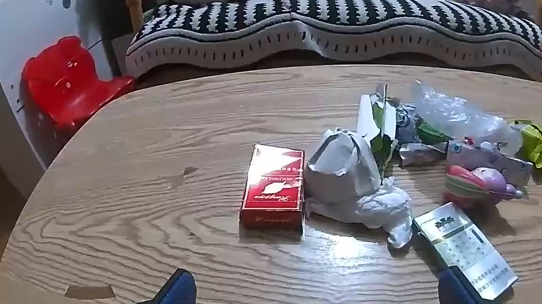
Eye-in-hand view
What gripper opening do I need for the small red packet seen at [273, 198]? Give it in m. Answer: About 0.05 metres across.
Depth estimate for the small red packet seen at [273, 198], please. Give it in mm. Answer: It's roughly 270 millimetres from the lens.
